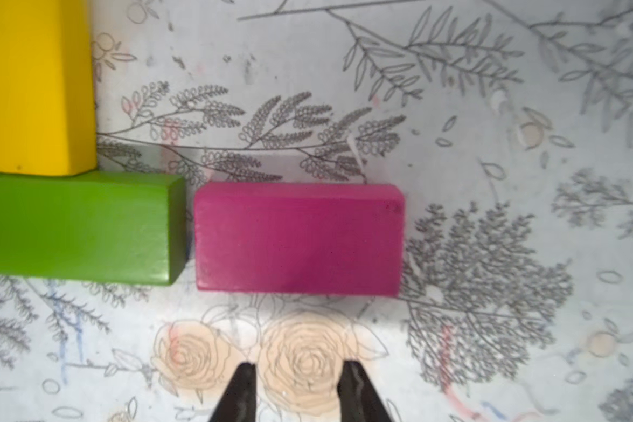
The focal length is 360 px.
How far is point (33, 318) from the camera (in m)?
0.128
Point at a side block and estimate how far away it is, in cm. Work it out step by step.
Location: (297, 237)
Opposite edges: (194, 234), (404, 241)
Size in pixels = √((404 − 194)² + (241 − 234)²) = 210 px
Actual size ≈ 6.0 cm
Depth = focal length × actual size ÷ size in pixels = 360 × 6.0 ÷ 210 = 10.3 cm
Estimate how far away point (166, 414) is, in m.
0.133
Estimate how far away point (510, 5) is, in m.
0.103
